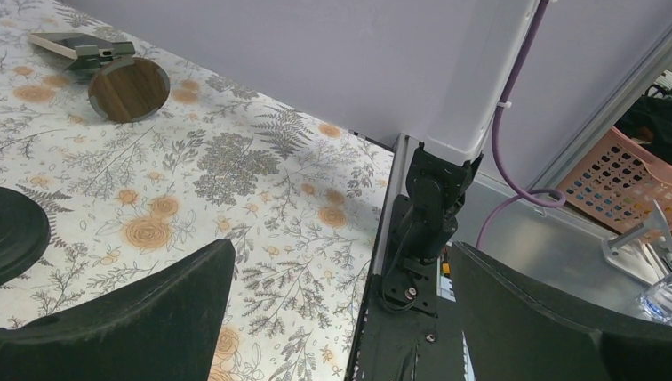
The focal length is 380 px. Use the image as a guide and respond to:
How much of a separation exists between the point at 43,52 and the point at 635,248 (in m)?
1.051

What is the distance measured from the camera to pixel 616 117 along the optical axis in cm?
63.7

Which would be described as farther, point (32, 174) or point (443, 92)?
point (443, 92)

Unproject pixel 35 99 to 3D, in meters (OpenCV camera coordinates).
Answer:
(-0.372, -0.112, 0.483)

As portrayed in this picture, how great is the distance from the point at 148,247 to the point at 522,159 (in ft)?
2.190

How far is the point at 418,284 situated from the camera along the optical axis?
454 millimetres

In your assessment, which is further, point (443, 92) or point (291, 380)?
point (443, 92)

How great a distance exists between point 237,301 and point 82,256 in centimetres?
14.5

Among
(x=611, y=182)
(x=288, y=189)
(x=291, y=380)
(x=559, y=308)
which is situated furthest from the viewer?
(x=611, y=182)

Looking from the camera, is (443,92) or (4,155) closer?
(4,155)

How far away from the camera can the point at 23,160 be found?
40.8 centimetres

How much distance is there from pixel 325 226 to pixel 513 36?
29.4cm

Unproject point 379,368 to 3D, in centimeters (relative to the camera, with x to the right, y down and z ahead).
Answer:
(4.2, 17.3, 36.4)

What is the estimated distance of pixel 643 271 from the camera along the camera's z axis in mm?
666

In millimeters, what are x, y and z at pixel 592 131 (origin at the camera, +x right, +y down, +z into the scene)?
(457, -105, 663)

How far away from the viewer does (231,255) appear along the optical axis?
0.151 meters

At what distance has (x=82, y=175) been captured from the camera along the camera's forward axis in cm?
41.9

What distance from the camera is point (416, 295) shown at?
433 millimetres

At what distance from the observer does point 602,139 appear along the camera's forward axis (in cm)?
68.1

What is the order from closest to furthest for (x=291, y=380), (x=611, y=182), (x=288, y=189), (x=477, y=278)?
(x=477, y=278) → (x=291, y=380) → (x=288, y=189) → (x=611, y=182)

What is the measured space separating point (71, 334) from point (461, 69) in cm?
37.3

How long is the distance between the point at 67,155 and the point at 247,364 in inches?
12.26

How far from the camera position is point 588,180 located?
731mm
